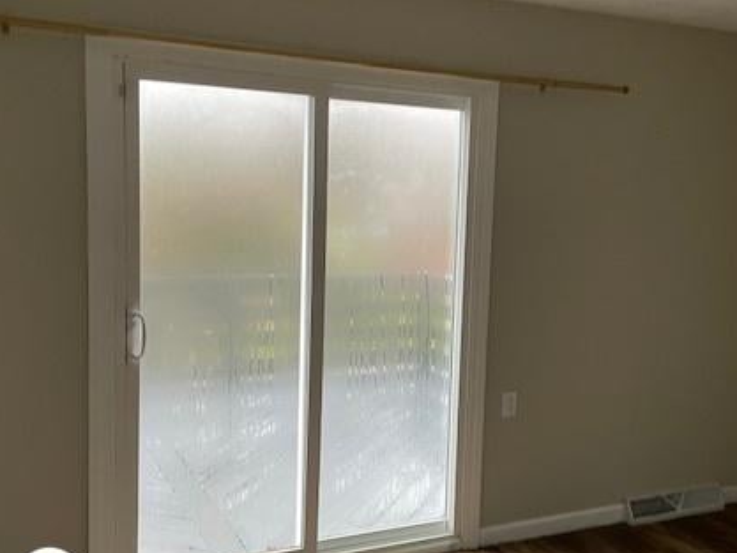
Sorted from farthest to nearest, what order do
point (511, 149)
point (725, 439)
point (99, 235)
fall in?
point (725, 439), point (511, 149), point (99, 235)

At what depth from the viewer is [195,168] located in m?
3.01

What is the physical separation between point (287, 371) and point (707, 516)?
230 cm

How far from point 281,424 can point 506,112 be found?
5.19ft

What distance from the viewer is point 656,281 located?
3.87 m

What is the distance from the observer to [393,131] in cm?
331

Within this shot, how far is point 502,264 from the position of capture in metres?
3.51

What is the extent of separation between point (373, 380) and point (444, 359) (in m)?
0.34

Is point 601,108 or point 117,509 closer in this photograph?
point 117,509

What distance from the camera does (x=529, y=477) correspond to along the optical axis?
146 inches

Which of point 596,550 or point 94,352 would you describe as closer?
point 94,352

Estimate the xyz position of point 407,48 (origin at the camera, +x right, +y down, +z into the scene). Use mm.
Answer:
(155, -897, 3240)

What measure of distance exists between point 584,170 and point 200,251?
67.7 inches

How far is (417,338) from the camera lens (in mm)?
3465

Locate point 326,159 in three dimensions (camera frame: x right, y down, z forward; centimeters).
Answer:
(-16, -44, 316)

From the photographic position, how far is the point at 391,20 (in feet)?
10.5

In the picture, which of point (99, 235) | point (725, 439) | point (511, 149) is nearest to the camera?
point (99, 235)

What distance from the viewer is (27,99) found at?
2.72 meters

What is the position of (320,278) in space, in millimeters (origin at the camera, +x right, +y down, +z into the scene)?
(-182, 7, 3190)

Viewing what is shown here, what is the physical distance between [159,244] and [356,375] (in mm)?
942

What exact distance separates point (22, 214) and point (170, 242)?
491 mm

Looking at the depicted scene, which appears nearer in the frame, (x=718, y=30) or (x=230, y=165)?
(x=230, y=165)

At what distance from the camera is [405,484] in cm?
352
